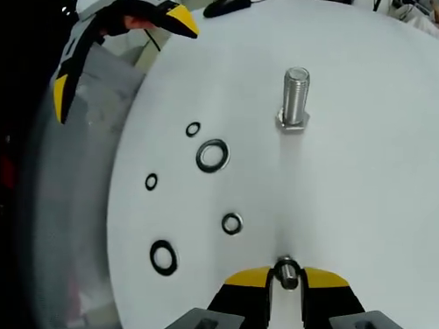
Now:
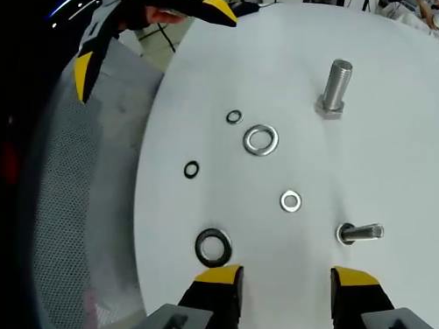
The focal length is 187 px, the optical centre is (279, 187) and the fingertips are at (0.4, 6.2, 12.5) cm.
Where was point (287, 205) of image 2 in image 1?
[228, 227]
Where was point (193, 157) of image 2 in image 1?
[153, 169]
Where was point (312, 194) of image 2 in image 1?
[255, 218]
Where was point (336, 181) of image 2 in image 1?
[286, 203]
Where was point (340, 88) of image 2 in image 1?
[298, 101]
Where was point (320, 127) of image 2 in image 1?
[277, 143]
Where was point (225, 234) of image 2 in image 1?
[173, 247]
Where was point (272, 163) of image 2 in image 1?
[221, 180]
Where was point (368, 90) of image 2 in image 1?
[347, 99]
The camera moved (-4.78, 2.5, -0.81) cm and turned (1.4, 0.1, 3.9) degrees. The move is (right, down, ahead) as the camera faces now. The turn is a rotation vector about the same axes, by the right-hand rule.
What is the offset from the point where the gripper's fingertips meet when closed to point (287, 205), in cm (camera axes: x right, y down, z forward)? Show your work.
Same point in image 1: (228, 227)
Lens distortion: small
Corrected for the turn = (228, 227) rotated by (-1.4, -0.1, -3.9) degrees = (230, 235)
Shift in x = 230 - 287 = -57 px
Pixels from centre = 230 - 279 = -49 px
Depth = (focal length × move right - pixels from centre × move ahead) / shift = (187 × (-4.78) - (-49) × (-0.81)) / (-57) = (-893.86 - 39.69) / (-57) = -933.55 / (-57) = 16.4 cm
Right of the camera = (x - centre x) × depth / focal length = (287 - 279) × 16.4 / 187 = 0.7 cm
Down from the camera = (y - centre y) × depth / focal length = (205 - 187) × 16.4 / 187 = 1.6 cm
From the fingertips = (right, down, depth) - fingertips = (0.7, 1.6, 16.4) - (0.4, 6.2, 12.5) = (0.3, -4.6, 3.9) cm
Between the fingers? no
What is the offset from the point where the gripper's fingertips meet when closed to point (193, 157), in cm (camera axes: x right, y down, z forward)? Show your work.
Same point in image 1: (153, 169)
Lens distortion: too large to triangulate
Depth by eye ≈ 17.8 cm
Right of the camera ≈ -9.0 cm
Down from the camera ≈ -3.2 cm
From the fingertips = (right, down, depth) - fingertips = (-9.0, -3.2, 17.8) - (0.4, 6.2, 12.5) = (-9.4, -9.4, 5.3) cm
Between the fingers? no
